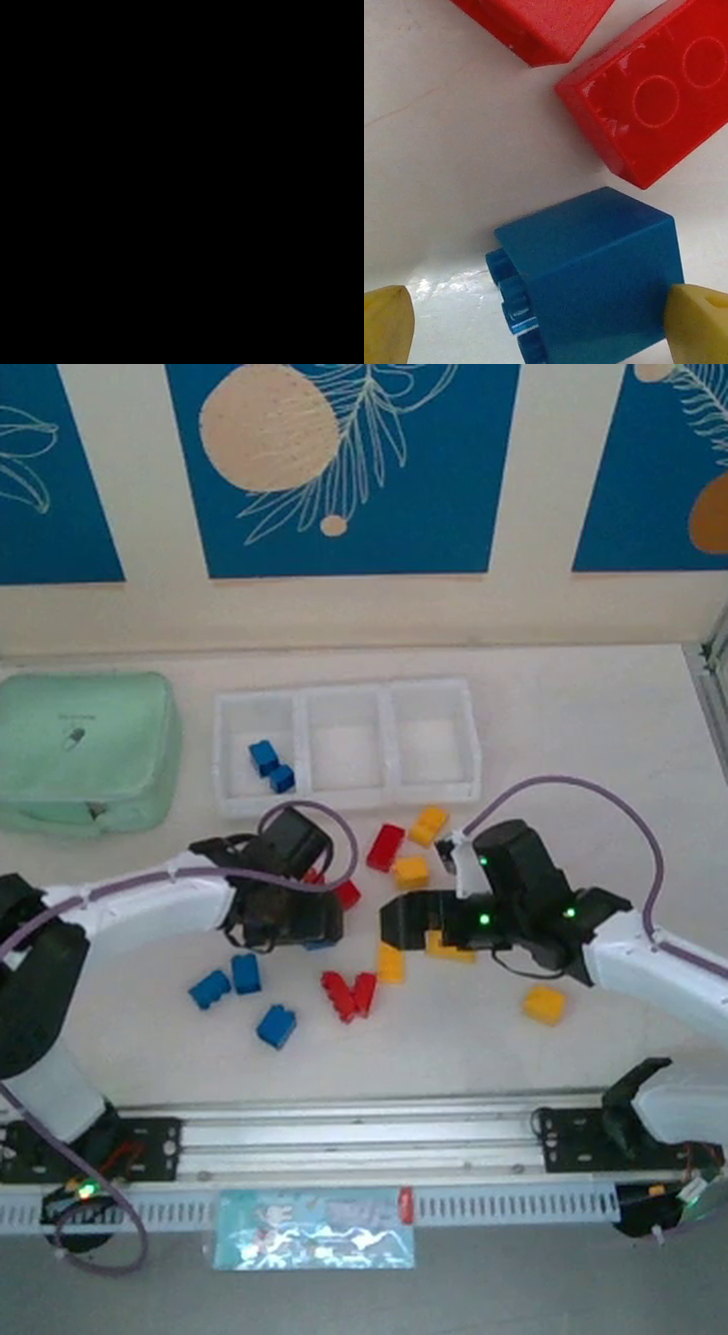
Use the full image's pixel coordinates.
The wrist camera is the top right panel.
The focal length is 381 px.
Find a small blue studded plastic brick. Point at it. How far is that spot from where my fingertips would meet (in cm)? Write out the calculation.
Where the fingertips would meet: pixel (538, 304), depth ≈ 9.4 cm
Small blue studded plastic brick: pixel (595, 295), depth ≈ 8.6 cm
Forward = object depth - fingertip depth = 8.6 - 9.4 = -0.8 cm
Right of the fingertips ≈ 1.3 cm
Down from the fingertips ≈ -0.5 cm
Total distance = sqrt(forward^2 + right^2 + down^2) = sqrt((-0.8)^2 + 1.3^2 + (-0.5)^2) = 1.6 cm
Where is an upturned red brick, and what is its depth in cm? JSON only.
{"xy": [672, 77], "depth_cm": 9.1}
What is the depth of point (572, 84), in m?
0.089
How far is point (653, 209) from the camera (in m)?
0.097
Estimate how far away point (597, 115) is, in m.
0.088
